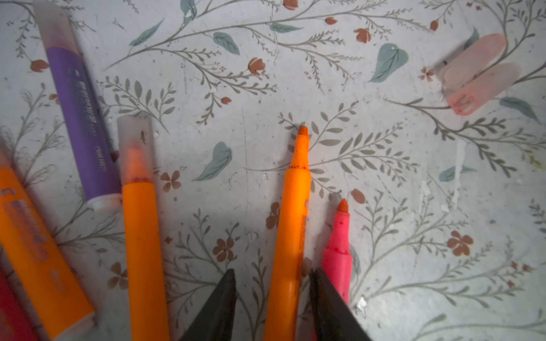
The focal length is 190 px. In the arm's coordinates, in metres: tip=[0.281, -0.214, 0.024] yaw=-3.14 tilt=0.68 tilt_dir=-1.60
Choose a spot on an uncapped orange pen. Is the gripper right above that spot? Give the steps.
Uncapped orange pen: pixel (292, 221)
Where the gripper would land: (273, 278)
Gap right in the image ≈ 0.010 m
Gap up in the image ≈ 0.026 m
Image right, in the arm's axes = (cos(yaw), sin(yaw)) = (cos(-3.14), sin(-3.14)) = (-1.000, -0.002)
Image up, in the arm's axes = (-sin(yaw), cos(yaw)) = (0.002, -1.000)
Move = gap right · image right + gap up · image up = 0.010 · (-1.000, -0.002) + 0.026 · (0.002, -1.000) = (-0.010, -0.026) m
Target = tip + move = (0.281, -0.214) + (-0.010, -0.026) = (0.271, -0.240) m
Length of the move = √((-0.010)² + (-0.026)²) = 0.028 m
Lined up (within 0.02 m)? 0.028 ≥ 0.02, so no
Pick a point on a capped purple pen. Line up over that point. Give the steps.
Capped purple pen: pixel (82, 118)
Where the gripper would land: (273, 278)
Gap right in the image ≈ -0.108 m
Gap up in the image ≈ 0.079 m
Image right, in the arm's axes = (cos(yaw), sin(yaw)) = (cos(-3.14), sin(-3.14)) = (-1.000, -0.002)
Image up, in the arm's axes = (-sin(yaw), cos(yaw)) = (0.002, -1.000)
Move = gap right · image right + gap up · image up = -0.108 · (-1.000, -0.002) + 0.079 · (0.002, -1.000) = (0.108, -0.079) m
Target = tip + move = (0.281, -0.214) + (0.108, -0.079) = (0.389, -0.293) m
Length of the move = √(0.108² + (-0.079)²) = 0.134 m
Lined up already (within 0.02 m)? 0.134 ≥ 0.02, so no
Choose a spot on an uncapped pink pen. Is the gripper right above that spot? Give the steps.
Uncapped pink pen: pixel (338, 245)
Where the gripper would land: (273, 278)
Gap right in the image ≈ 0.034 m
Gap up in the image ≈ 0.015 m
Image right, in the arm's axes = (cos(yaw), sin(yaw)) = (cos(-3.14), sin(-3.14)) = (-1.000, -0.002)
Image up, in the arm's axes = (-sin(yaw), cos(yaw)) = (0.002, -1.000)
Move = gap right · image right + gap up · image up = 0.034 · (-1.000, -0.002) + 0.015 · (0.002, -1.000) = (-0.034, -0.015) m
Target = tip + move = (0.281, -0.214) + (-0.034, -0.015) = (0.247, -0.229) m
Length of the move = √((-0.034)² + (-0.015)²) = 0.037 m
Lined up (within 0.02 m)? 0.037 ≥ 0.02, so no
